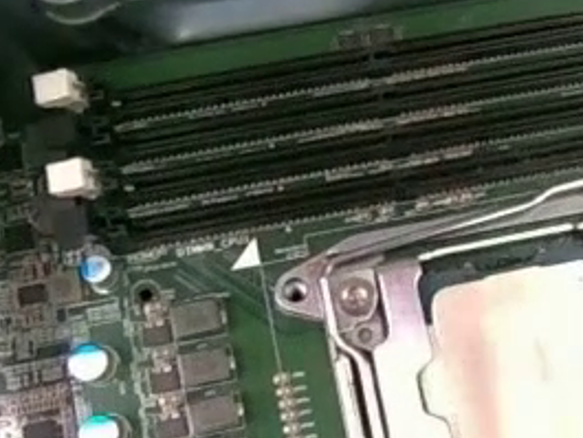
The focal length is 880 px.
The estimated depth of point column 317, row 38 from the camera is 0.210 meters.
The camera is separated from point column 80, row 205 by 0.183 meters.
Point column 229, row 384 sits 0.187 meters from the camera.
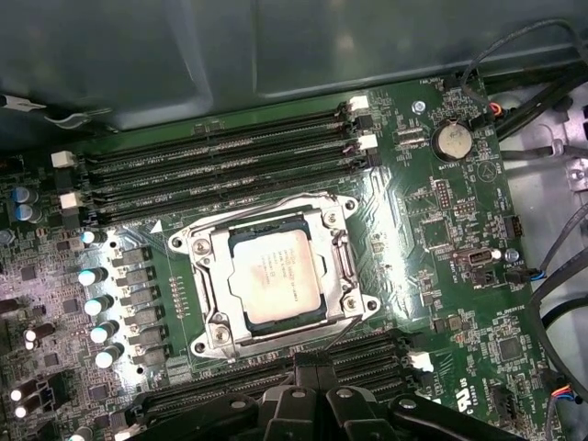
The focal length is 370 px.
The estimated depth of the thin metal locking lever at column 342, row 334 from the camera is 0.196 meters.
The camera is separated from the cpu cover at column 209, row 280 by 0.186 meters.
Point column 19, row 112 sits 0.150 meters from the camera.
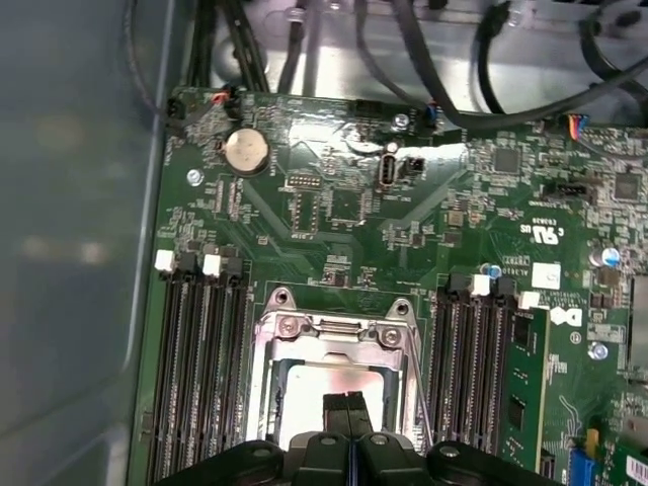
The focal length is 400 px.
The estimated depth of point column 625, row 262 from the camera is 0.187 meters.
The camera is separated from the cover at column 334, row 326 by 0.180 meters.
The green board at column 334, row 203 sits 0.189 meters from the camera.
